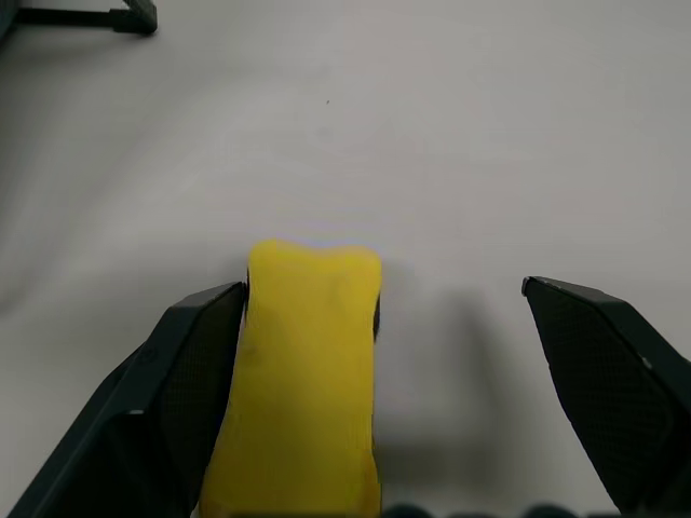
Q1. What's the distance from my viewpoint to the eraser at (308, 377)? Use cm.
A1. About 9.1 centimetres.

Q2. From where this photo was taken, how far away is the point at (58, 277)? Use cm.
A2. About 11.7 centimetres.

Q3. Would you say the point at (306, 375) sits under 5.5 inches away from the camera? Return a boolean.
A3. True

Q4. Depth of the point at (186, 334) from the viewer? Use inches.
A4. About 2.7 inches.

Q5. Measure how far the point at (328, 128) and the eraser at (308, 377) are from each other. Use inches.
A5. About 3.8 inches.

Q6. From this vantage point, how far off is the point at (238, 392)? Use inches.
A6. About 3.3 inches.

